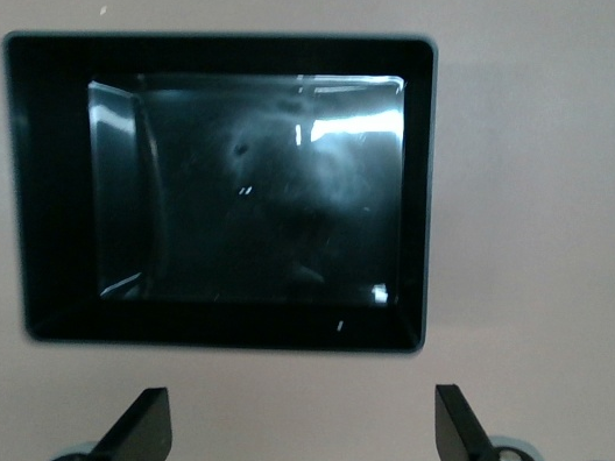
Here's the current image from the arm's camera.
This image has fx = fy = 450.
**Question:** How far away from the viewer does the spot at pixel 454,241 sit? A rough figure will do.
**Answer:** 43 centimeters

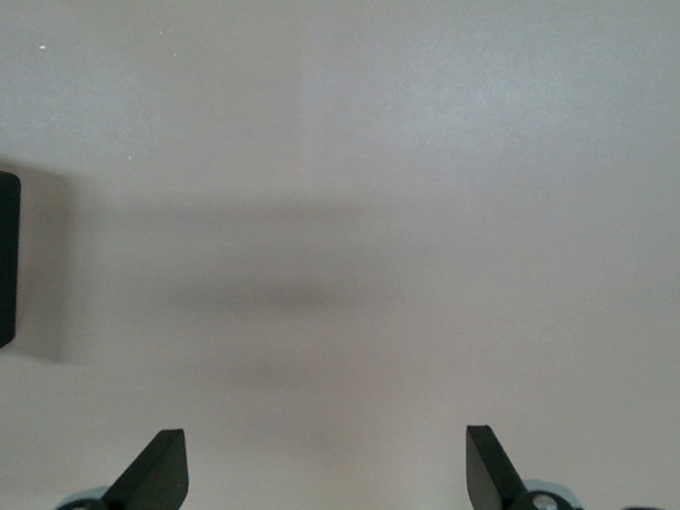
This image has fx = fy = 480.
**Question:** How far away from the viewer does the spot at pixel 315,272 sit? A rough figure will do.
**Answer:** 58 centimeters

